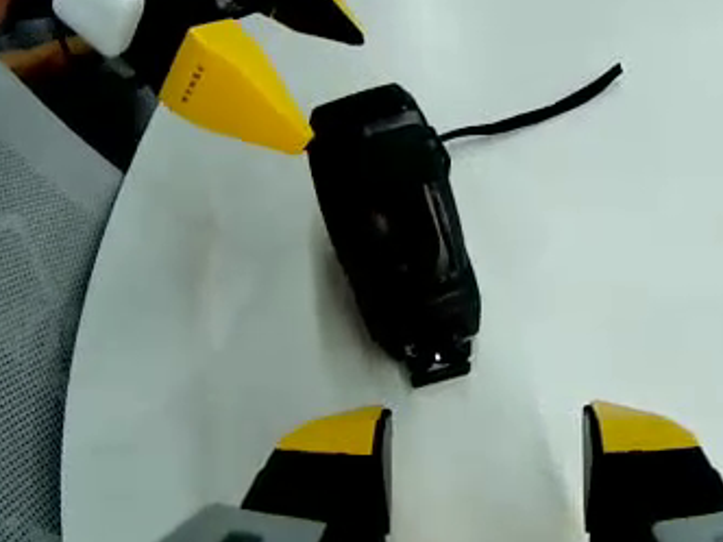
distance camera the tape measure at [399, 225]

It's 0.151m away.

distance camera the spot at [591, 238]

It's 0.194m away.

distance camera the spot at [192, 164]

It's 0.322m away.

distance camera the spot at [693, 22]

It's 0.280m away.

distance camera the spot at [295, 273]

It's 0.233m away.

